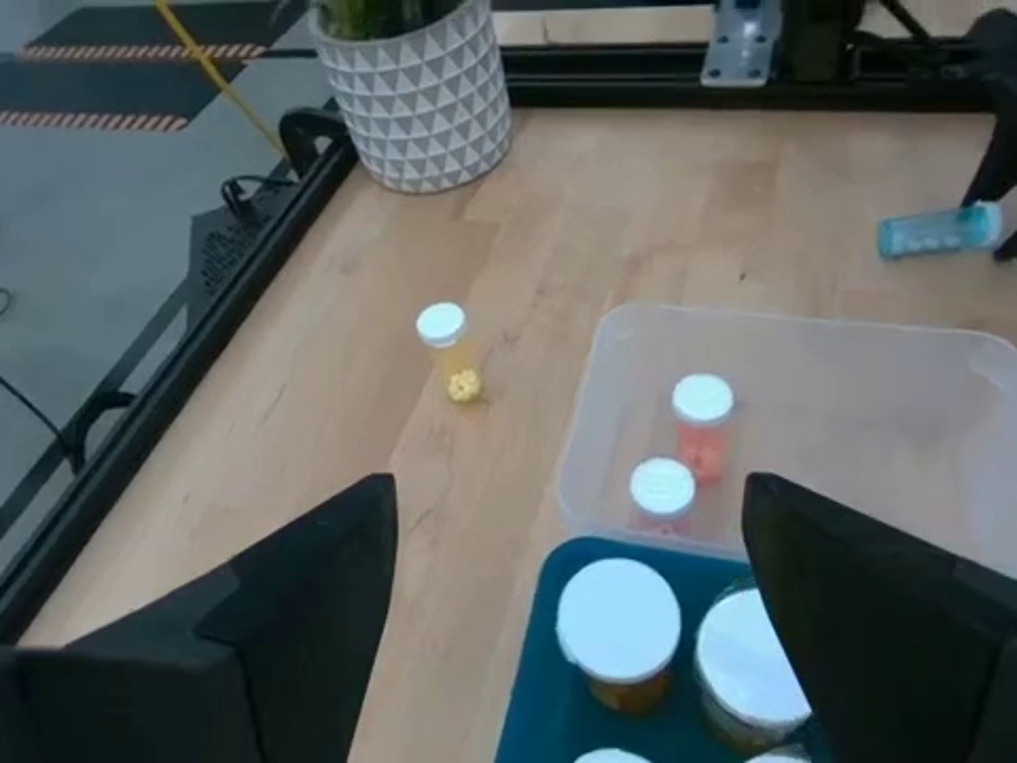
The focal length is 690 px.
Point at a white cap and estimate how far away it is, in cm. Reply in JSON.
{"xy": [617, 602], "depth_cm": 25.3}
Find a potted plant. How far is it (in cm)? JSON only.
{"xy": [409, 56], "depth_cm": 45.9}
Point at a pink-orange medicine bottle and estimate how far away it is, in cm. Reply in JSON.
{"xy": [702, 395], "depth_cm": 30.8}
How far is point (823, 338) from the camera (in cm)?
32.4
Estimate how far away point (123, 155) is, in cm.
246.7
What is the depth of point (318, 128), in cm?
59.0
